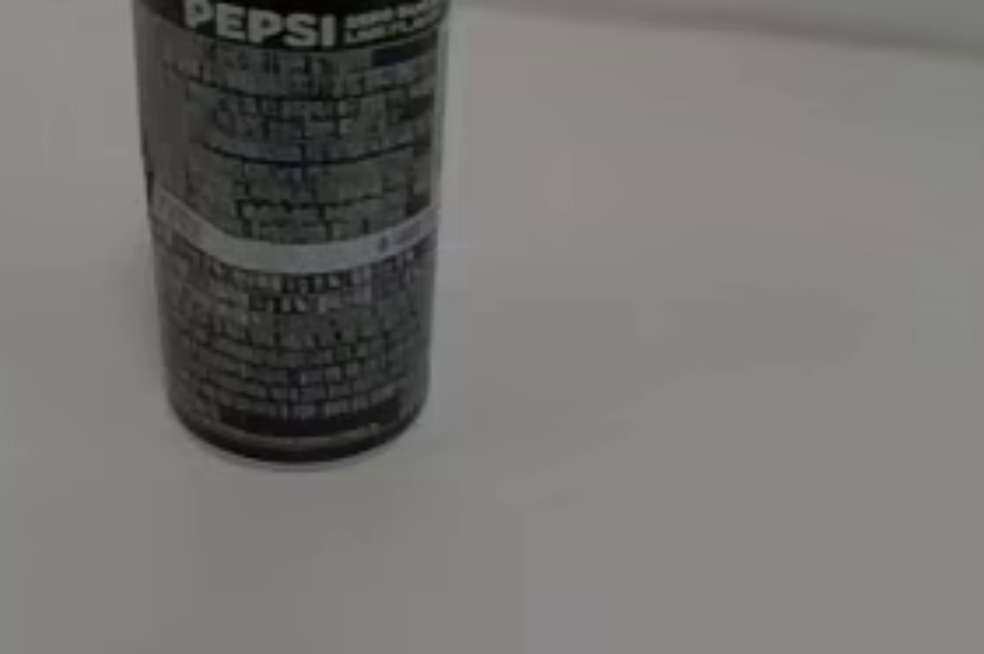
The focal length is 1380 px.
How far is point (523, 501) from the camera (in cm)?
26.0
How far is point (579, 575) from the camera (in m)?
0.244
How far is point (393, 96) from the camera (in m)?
0.227
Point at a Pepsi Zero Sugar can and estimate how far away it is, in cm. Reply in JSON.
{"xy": [292, 54], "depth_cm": 21.4}
